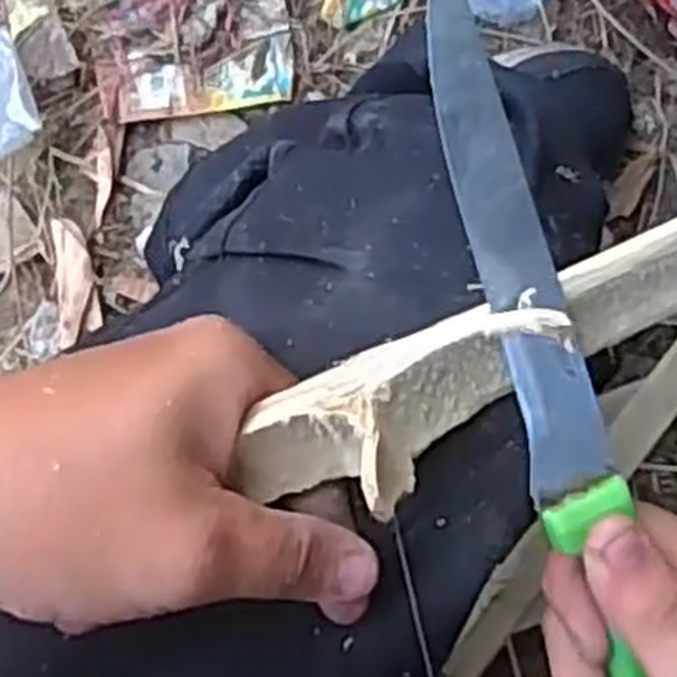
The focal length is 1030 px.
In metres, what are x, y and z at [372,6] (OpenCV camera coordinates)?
(0.025, -0.248, 0.743)

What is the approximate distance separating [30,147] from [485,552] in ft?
1.730

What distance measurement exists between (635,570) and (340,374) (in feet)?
0.287

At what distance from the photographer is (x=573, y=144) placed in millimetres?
708

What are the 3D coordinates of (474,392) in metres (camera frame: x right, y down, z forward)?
(0.035, 0.013, 0.270)

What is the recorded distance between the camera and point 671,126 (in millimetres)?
745

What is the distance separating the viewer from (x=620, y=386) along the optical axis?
73.5 cm

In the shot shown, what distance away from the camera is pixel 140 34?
29.18 inches

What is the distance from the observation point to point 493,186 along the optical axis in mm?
244

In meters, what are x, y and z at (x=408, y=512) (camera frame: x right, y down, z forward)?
(0.019, 0.045, 0.285)

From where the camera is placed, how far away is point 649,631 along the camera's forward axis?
0.265 m

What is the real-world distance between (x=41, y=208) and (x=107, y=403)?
524 millimetres

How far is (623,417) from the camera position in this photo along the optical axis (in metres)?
0.719

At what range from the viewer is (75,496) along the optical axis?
229 millimetres

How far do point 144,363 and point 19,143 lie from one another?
506 millimetres

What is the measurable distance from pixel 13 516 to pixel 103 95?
0.566 meters

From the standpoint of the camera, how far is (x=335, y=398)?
25.8 centimetres

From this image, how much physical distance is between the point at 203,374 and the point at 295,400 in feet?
0.080
